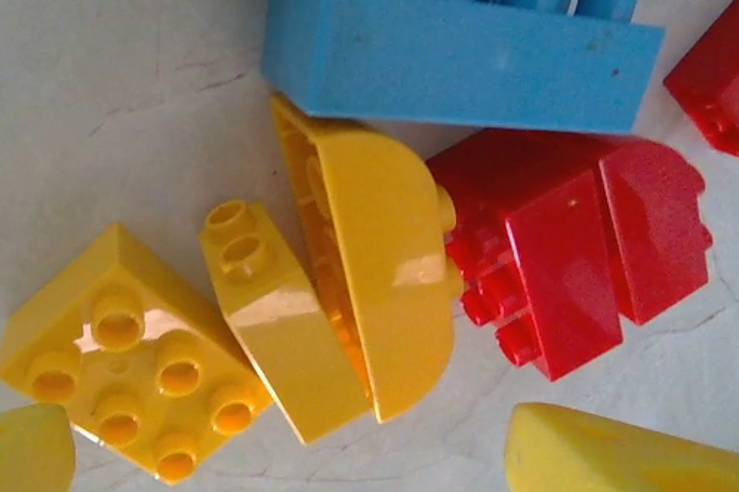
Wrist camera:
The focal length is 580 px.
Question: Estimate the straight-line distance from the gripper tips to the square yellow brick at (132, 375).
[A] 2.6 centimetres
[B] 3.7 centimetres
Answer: B

